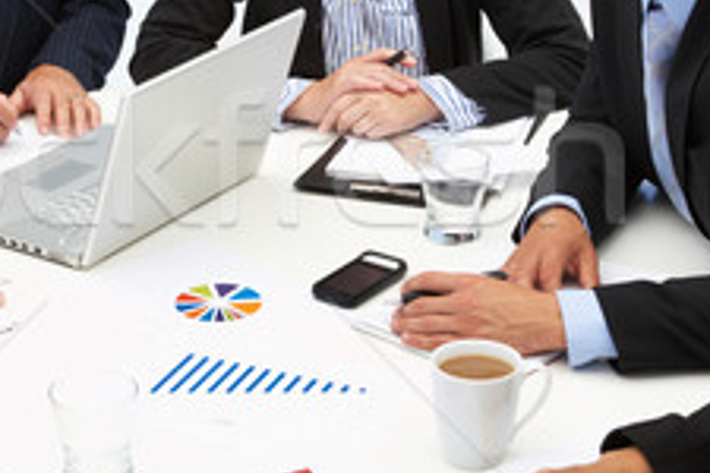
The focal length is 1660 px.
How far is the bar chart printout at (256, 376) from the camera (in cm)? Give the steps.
Opposite edges: (147, 388), (363, 388)
True size parallel to the image plane ~ 25.8 cm
Size in the image = 363 - 147 = 216 px
Distance = focal length * true size / size in the image = 1660 * 25.8 / 216 = 198.3 cm
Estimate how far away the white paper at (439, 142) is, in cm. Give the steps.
Opposite edges: (328, 171), (545, 144)
True size parallel to the image plane ~ 35.2 cm
Size in the image = sqrt((545 - 328)**2 + (171 - 144)**2) = 219 px
Distance = focal length * true size / size in the image = 1660 * 35.2 / 219 = 266.8 cm
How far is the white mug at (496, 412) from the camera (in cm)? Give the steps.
Opposite edges: (481, 340), (481, 472)
True size parallel to the image plane ~ 14.2 cm
Size in the image = 472 - 340 = 132 px
Distance = focal length * true size / size in the image = 1660 * 14.2 / 132 = 178.6 cm
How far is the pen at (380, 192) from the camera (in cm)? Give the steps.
Opposite edges: (346, 191), (422, 197)
True size parallel to the image plane ~ 11.6 cm
Size in the image = sqrt((422 - 346)**2 + (197 - 191)**2) = 76 px
Distance = focal length * true size / size in the image = 1660 * 11.6 / 76 = 253.4 cm
